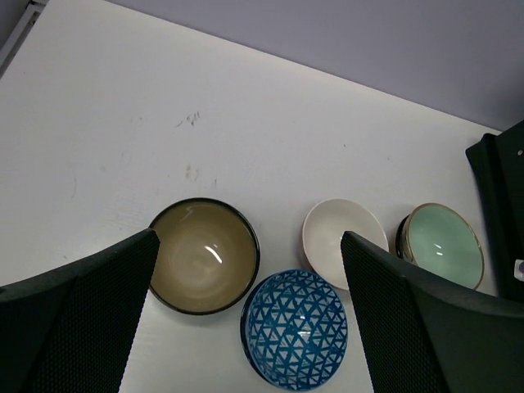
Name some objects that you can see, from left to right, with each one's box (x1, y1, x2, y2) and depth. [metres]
brown bowl: [150, 198, 260, 315]; 0.382 m
blue patterned bowl: [241, 269, 348, 391]; 0.372 m
white bowl: [302, 199, 389, 290]; 0.437 m
light green bowl: [401, 203, 484, 289]; 0.447 m

